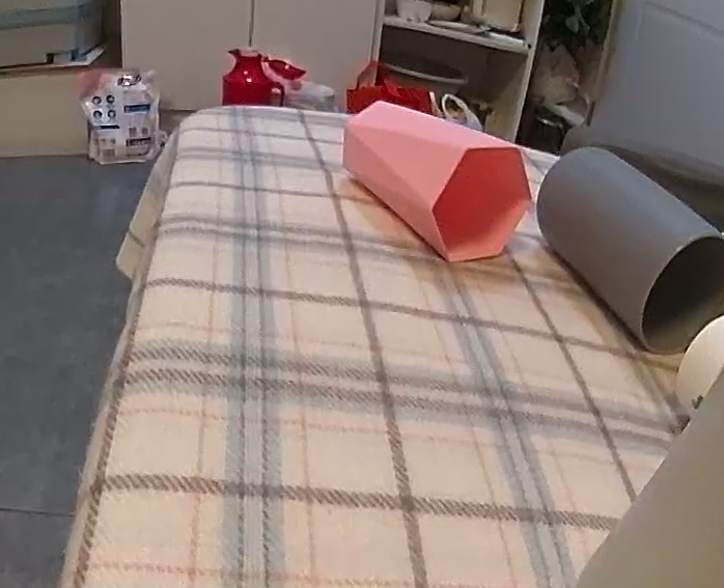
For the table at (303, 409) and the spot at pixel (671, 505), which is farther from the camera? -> The table at (303, 409)
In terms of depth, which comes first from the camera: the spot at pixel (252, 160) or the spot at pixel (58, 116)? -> The spot at pixel (252, 160)
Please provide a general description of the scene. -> The photo shows an indoor space in which a long surface is covered with a checked cloth, with hollow containers lying on their sides upon it. Beyond it are a cupboard, open shelves holding various items, and several household objects. A dark grey floor is visible to the left.
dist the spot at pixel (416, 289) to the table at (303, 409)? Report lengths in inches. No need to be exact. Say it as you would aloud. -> Four inches
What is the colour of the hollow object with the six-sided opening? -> Pink.
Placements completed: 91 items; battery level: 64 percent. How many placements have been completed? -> A total of 91 items have been placed.
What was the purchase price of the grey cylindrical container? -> The photo cannot show its price.
